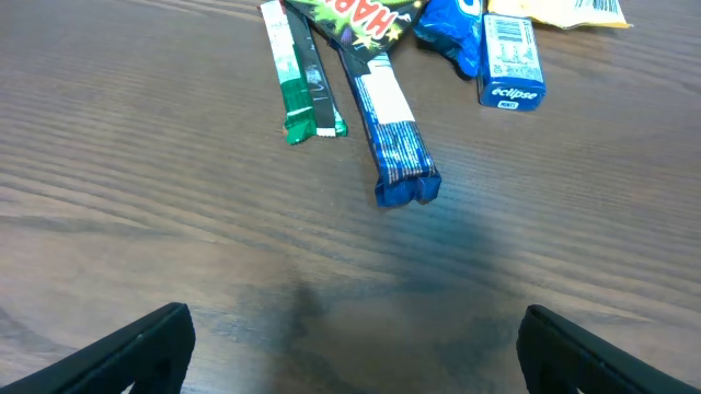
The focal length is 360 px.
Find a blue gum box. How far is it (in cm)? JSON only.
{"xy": [512, 64], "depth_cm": 23.6}
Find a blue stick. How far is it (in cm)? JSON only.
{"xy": [391, 130], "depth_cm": 20.6}
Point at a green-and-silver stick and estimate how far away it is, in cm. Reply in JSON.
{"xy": [291, 81], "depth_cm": 22.4}
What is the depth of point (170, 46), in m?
0.260
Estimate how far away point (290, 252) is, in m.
0.189
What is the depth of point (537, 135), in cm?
23.7
